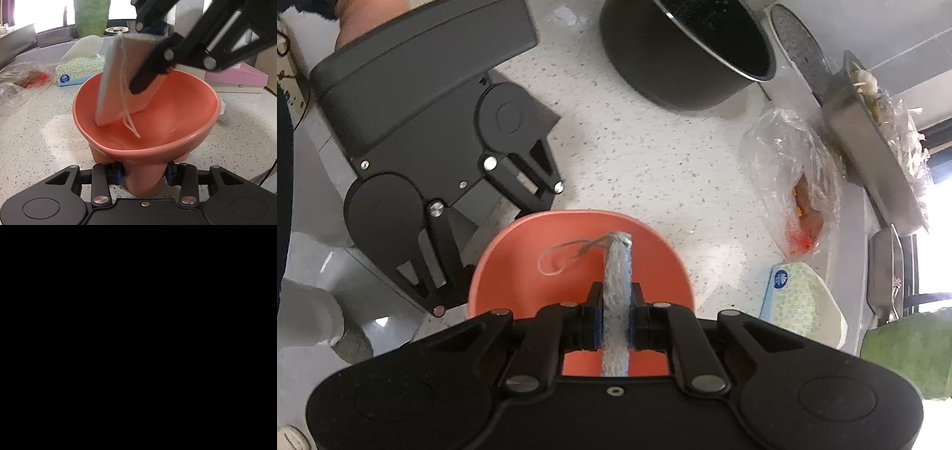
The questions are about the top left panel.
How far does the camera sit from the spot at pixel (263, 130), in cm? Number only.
21.5
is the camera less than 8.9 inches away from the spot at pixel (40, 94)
no
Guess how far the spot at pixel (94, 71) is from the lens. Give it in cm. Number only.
34.3
